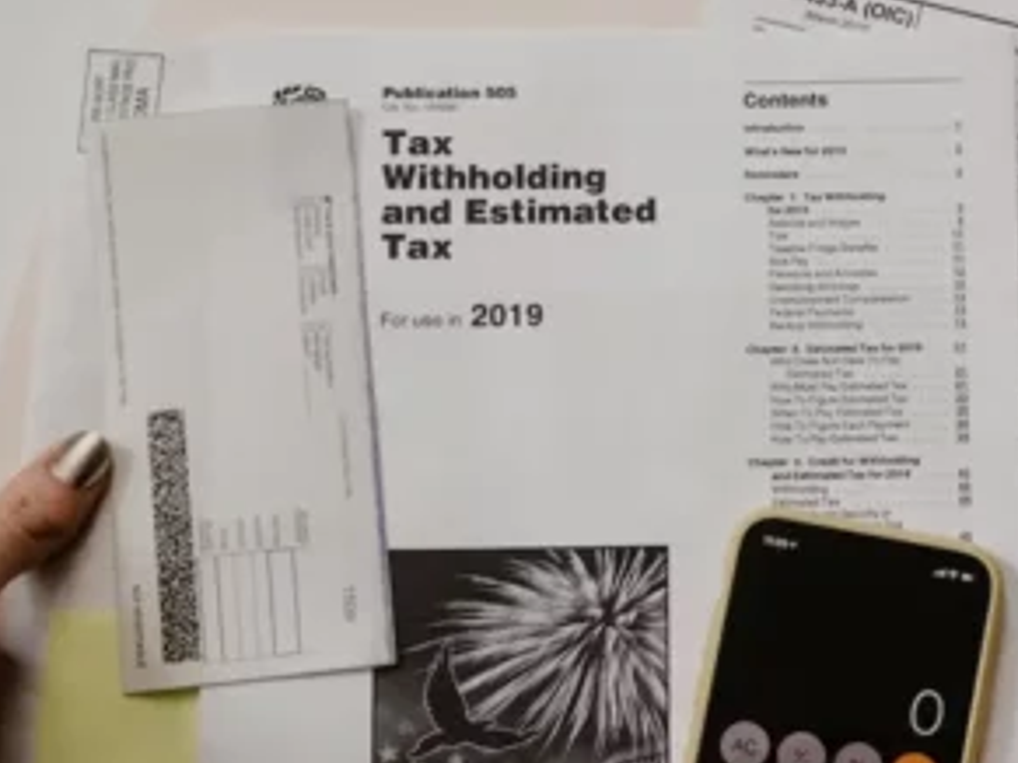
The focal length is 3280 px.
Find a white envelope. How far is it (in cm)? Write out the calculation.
Position in the image: (236, 393)
Endpoints: (222, 113), (250, 680)
Size in the image = √((250 - 222)² + (680 - 113)²) = 568 px
True size ≈ 14.9 cm
Depth = focal length × true size / size in the image = 3280 × 14.9 / 568 = 86.0 cm
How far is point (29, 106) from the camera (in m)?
0.89
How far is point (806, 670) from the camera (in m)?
0.85
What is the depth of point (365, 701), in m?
0.85
